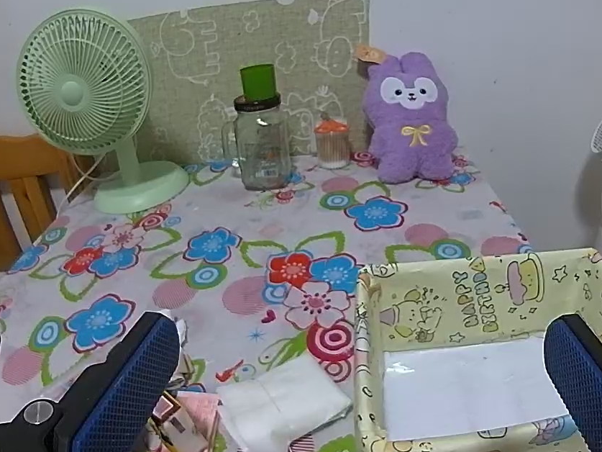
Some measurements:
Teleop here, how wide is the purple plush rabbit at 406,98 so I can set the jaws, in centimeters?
Somewhere near 11.8 cm.
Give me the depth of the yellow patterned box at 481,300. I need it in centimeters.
Its depth is about 32.9 cm.
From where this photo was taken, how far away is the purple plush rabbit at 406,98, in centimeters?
The camera is 66.9 cm from the purple plush rabbit at 406,98.
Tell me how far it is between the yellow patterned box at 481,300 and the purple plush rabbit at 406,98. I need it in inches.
Estimated: 16.1 in.
